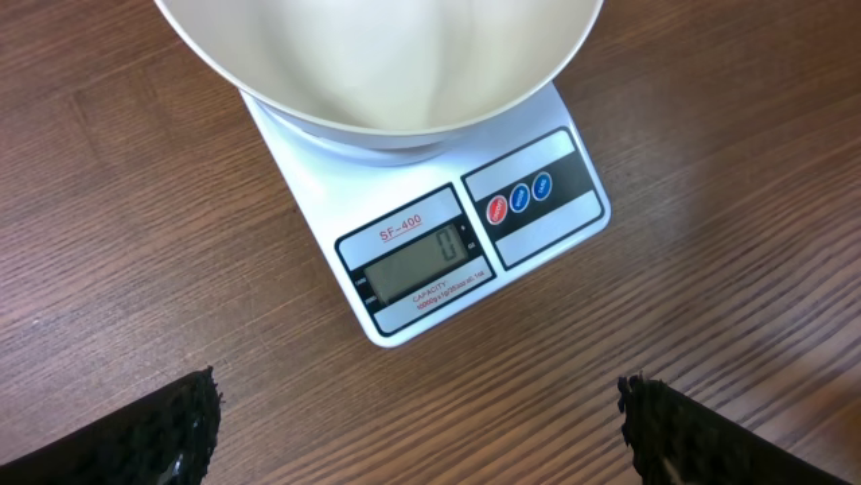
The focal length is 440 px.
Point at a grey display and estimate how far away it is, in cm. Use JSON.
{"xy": [435, 253], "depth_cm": 22.5}
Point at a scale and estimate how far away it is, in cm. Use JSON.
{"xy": [437, 227], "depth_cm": 22.5}
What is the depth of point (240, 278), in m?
0.228
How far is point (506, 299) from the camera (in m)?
0.249
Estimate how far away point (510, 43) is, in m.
0.209
